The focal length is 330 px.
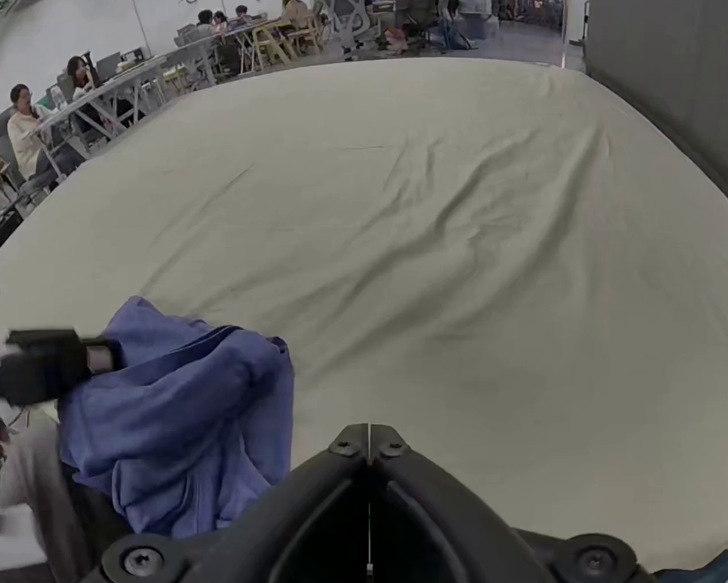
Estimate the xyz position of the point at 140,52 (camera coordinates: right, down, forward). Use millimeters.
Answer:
(-5565, -5845, 5383)

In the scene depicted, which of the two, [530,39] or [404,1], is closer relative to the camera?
[404,1]

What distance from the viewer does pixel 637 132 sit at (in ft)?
1.72

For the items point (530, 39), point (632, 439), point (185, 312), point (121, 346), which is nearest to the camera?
point (632, 439)

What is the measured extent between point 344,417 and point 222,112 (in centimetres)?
103.4

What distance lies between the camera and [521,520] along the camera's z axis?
0.17 m

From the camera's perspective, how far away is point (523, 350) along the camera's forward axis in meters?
0.26

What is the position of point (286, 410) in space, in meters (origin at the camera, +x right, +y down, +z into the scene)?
(-0.063, 0.096, 0.248)

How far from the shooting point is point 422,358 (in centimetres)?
26.6

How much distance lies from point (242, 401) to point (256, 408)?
0.01m

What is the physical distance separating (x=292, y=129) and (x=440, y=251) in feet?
1.63

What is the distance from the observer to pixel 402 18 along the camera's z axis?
10.004ft

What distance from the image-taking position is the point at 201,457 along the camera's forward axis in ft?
0.71

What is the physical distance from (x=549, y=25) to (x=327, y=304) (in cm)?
771.7

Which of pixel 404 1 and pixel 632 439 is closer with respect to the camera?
pixel 632 439

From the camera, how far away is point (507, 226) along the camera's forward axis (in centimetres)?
35.7

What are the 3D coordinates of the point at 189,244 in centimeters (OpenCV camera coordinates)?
(-24.7, -6.5, 41.9)

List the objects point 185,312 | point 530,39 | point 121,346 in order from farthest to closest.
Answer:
point 530,39, point 185,312, point 121,346

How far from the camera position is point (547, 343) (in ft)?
0.84

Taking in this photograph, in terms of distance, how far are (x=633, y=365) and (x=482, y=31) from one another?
611.6 cm

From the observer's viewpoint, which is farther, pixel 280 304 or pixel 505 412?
pixel 280 304

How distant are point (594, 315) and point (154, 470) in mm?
406

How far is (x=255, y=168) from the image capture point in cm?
54.4
